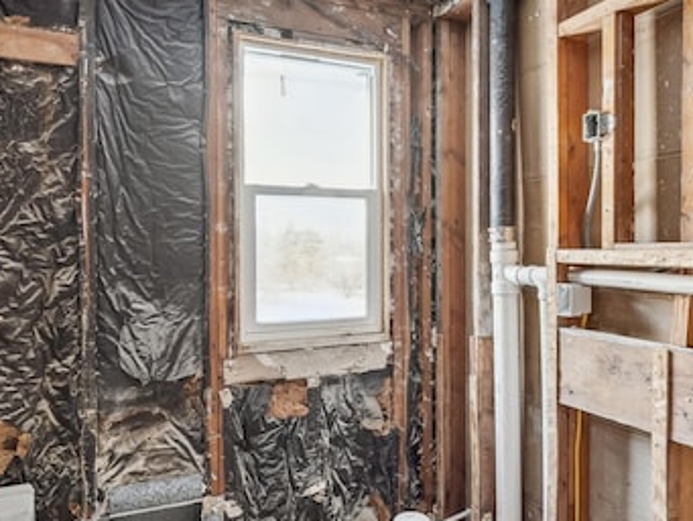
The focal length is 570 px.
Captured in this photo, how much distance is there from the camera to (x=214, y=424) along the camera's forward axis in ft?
7.11

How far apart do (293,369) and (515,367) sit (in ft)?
2.81

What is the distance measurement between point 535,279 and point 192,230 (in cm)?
126

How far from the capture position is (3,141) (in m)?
1.90

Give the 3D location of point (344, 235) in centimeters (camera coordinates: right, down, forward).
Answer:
(-1, -11, 242)

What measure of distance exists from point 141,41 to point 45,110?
16.3 inches

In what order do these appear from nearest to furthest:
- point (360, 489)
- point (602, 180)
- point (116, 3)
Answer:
point (602, 180) < point (116, 3) < point (360, 489)

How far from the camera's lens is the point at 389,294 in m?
2.45

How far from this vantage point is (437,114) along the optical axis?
99.1 inches

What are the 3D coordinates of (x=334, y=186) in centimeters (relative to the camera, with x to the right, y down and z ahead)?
(-5, -31, 239)

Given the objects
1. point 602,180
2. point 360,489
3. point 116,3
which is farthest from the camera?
point 360,489

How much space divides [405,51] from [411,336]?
1240 mm

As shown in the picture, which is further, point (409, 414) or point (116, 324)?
point (409, 414)

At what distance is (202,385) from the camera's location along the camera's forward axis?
7.09ft

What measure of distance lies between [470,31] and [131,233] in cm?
167

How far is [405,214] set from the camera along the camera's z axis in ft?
8.09

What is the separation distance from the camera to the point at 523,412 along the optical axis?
86.7 inches

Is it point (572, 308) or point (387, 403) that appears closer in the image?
point (572, 308)

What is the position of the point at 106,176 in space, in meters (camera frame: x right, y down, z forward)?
(-0.84, -0.30, 2.02)

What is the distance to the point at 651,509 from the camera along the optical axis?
1628 millimetres

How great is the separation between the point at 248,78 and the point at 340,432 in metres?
1.48

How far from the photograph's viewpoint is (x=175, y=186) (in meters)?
2.11
